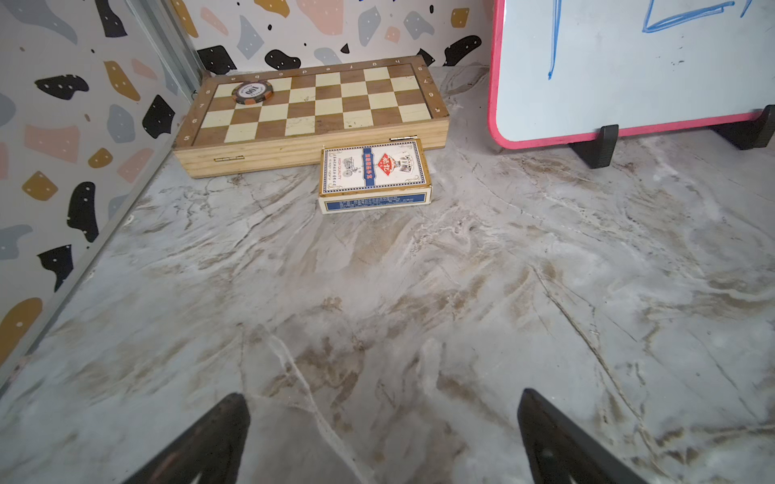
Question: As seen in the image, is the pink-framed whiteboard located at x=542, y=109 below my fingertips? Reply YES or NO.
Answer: NO.

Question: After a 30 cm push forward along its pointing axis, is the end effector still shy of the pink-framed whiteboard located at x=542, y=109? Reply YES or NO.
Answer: NO

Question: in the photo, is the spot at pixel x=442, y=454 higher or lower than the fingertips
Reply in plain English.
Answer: In the photo, the spot at pixel x=442, y=454 appears lower than the fingertips.

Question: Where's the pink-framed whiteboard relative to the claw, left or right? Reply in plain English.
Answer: Right.

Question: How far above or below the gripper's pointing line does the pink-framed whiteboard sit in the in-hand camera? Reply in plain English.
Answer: Should be 8.5 cm up.

